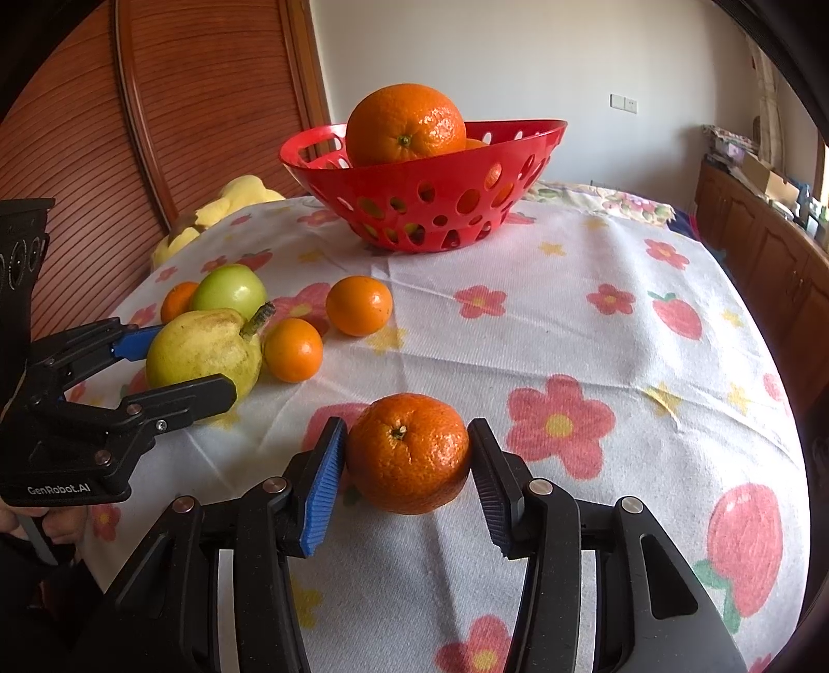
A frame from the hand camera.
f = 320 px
1. Can I get the width of the mandarin at (x=408, y=451)? (Unit: cm)
around 4.2 cm
2. What's the range from the camera to the mandarin at (x=408, y=451)? (Unit: cm)
around 9.4 cm
